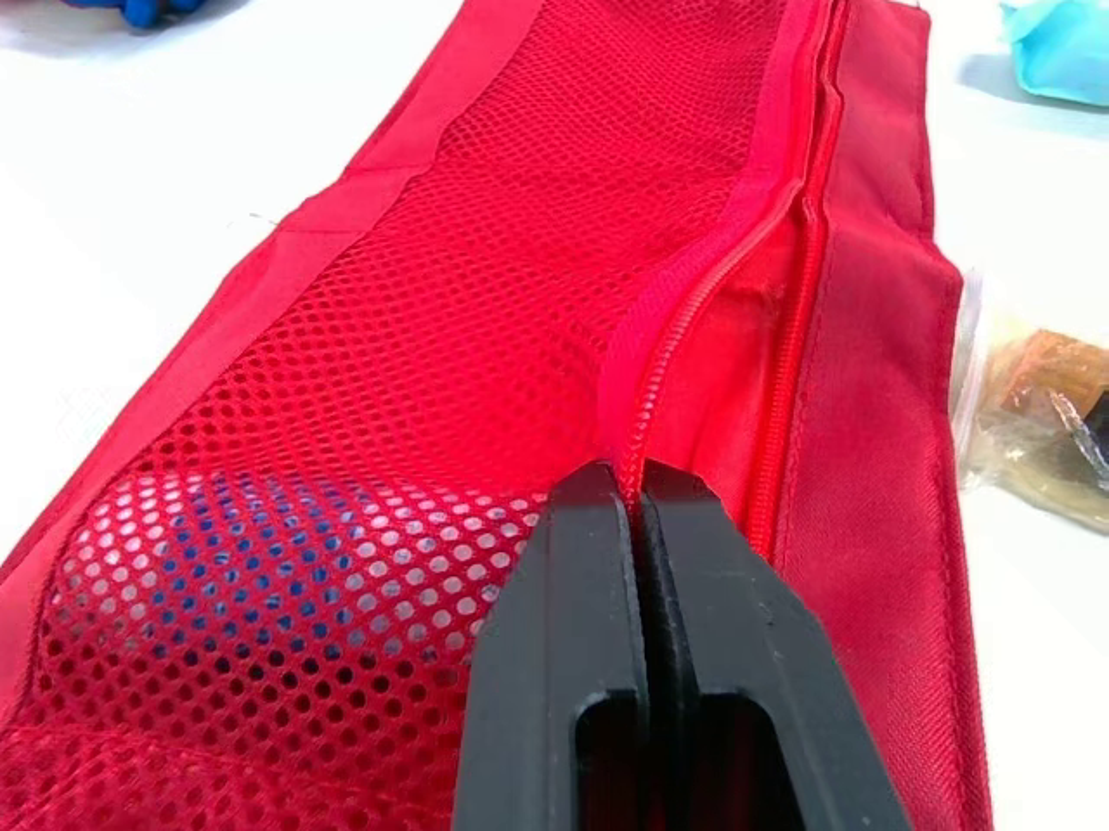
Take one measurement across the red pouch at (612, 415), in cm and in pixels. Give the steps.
Real size ≈ 18.2 cm
Opposite edges: (118, 415), (946, 415)
Size in pixels = 946 − 118 = 828 px
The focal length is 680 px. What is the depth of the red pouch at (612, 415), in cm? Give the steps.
Depth = focal length × real size ÷ size in pixels = 680 × 18.2 ÷ 828 = 14.9 cm
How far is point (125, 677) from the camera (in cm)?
10.3
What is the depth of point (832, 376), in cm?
14.0
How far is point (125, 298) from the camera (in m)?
0.195
